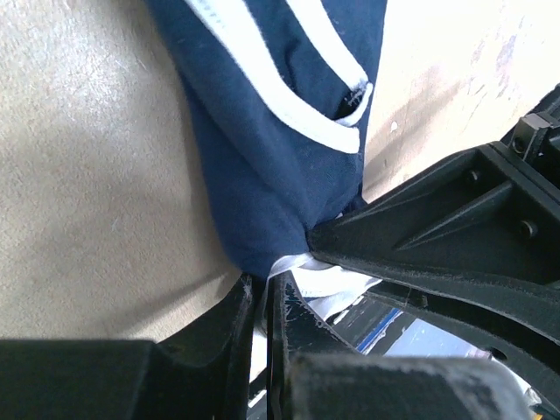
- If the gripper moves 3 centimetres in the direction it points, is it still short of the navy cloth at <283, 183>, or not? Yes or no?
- No
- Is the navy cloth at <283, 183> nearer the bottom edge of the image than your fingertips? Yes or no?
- No
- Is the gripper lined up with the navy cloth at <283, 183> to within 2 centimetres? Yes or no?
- No
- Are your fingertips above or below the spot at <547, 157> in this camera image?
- Below
